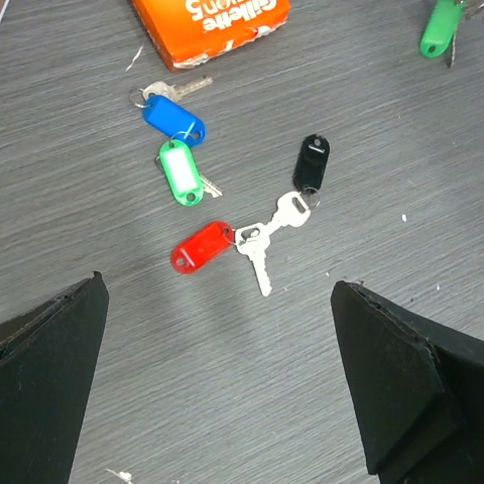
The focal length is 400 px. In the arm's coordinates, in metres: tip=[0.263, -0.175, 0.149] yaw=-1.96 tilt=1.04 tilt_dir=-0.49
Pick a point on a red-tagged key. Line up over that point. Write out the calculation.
Red-tagged key: at (214, 239)
Spot straight below the gripper: (192, 298)
Error right in the image ≈ 0.014 m
Error up in the image ≈ 0.040 m
Image right, in the arm's axes = (cos(yaw), sin(yaw)) = (cos(-1.96), sin(-1.96)) = (-0.379, -0.925)
Image up, in the arm's axes = (-sin(yaw), cos(yaw)) = (0.925, -0.379)
Move = error right × image right + error up × image up = 0.014 × (-0.379, -0.925) + 0.040 × (0.925, -0.379) = (0.032, -0.028) m
Goal = tip + move = (0.263, -0.175) + (0.032, -0.028) = (0.295, -0.203) m
Distance to move = √(0.032² + (-0.028)²) = 0.043 m
Lined up to begin with (within 0.02 m)? 0.043 ≥ 0.02, so no
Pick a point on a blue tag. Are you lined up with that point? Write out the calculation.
Blue tag: at (164, 115)
Spot straight below the gripper: (192, 298)
Error right in the image ≈ -0.023 m
Error up in the image ≈ 0.128 m
Image right, in the arm's axes = (cos(yaw), sin(yaw)) = (cos(-1.96), sin(-1.96)) = (-0.379, -0.925)
Image up, in the arm's axes = (-sin(yaw), cos(yaw)) = (0.925, -0.379)
Move = error right × image right + error up × image up = -0.023 × (-0.379, -0.925) + 0.128 × (0.925, -0.379) = (0.127, -0.027) m
Goal = tip + move = (0.263, -0.175) + (0.127, -0.027) = (0.390, -0.202) m
Distance to move = √(0.127² + (-0.027)²) = 0.130 m
Lined up (within 0.02 m)? 0.130 ≥ 0.02, so no
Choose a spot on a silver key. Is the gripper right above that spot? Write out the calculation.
Silver key: at (175, 91)
Spot straight below the gripper: (192, 298)
Error right in the image ≈ -0.016 m
Error up in the image ≈ 0.149 m
Image right, in the arm's axes = (cos(yaw), sin(yaw)) = (cos(-1.96), sin(-1.96)) = (-0.379, -0.925)
Image up, in the arm's axes = (-sin(yaw), cos(yaw)) = (0.925, -0.379)
Move = error right × image right + error up × image up = -0.016 × (-0.379, -0.925) + 0.149 × (0.925, -0.379) = (0.144, -0.042) m
Goal = tip + move = (0.263, -0.175) + (0.144, -0.042) = (0.407, -0.217) m
Distance to move = √(0.144² + (-0.042)²) = 0.150 m
Lined up (within 0.02 m)? 0.150 ≥ 0.02, so no
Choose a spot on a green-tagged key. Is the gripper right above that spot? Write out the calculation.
Green-tagged key: at (447, 14)
Spot straight below the gripper: (192, 298)
Error right in the image ≈ 0.200 m
Error up in the image ≈ 0.228 m
Image right, in the arm's axes = (cos(yaw), sin(yaw)) = (cos(-1.96), sin(-1.96)) = (-0.379, -0.925)
Image up, in the arm's axes = (-sin(yaw), cos(yaw)) = (0.925, -0.379)
Move = error right × image right + error up × image up = 0.200 × (-0.379, -0.925) + 0.228 × (0.925, -0.379) = (0.135, -0.271) m
Goal = tip + move = (0.263, -0.175) + (0.135, -0.271) = (0.398, -0.446) m
Distance to move = √(0.135² + (-0.271)²) = 0.303 m
Lined up (within 0.02 m)? 0.303 ≥ 0.02, so no
